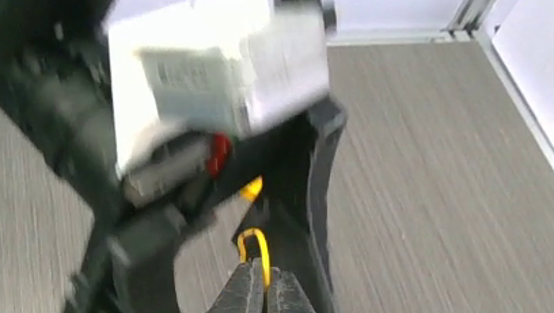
Q1. 8 cm — is the spot at pixel <198, 8> closer than that to the camera? Answer in JSON.
A1. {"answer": false}

Q2. Estimate depth: the spot at pixel <440, 270>. In cm, please. Answer in JSON.
A2. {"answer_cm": 58.9}

Q3. What's the camera depth reading for the spot at pixel <391, 151>? In cm, please. Answer in JSON.
A3. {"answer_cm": 67.5}

Q4. What's the z-distance of the spot at pixel <435, 148> from the camera? In cm, please. Answer in JSON.
A4. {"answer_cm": 69.0}

